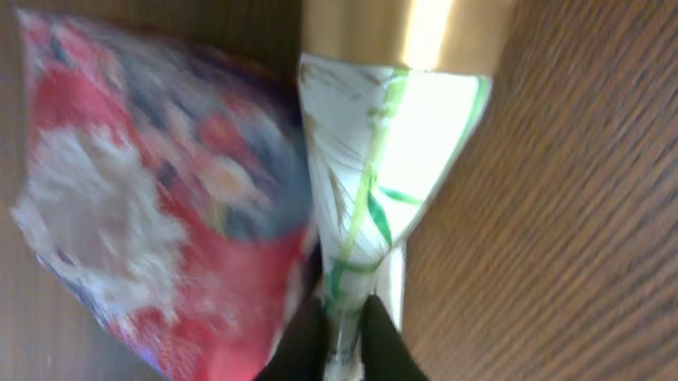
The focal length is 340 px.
Operator: Depth to the surface at (93, 145), please.
(a) 18.4 centimeters
(b) 11.8 centimeters
Robot: b
Operator: Please report the distance between the lens and the surface at (567, 173).
(a) 10.9 centimeters
(b) 15.9 centimeters
Robot: a
Operator: From where this photo was taken, how far away is the surface at (67, 51)?
(a) 17.1 centimeters
(b) 11.7 centimeters
Robot: b
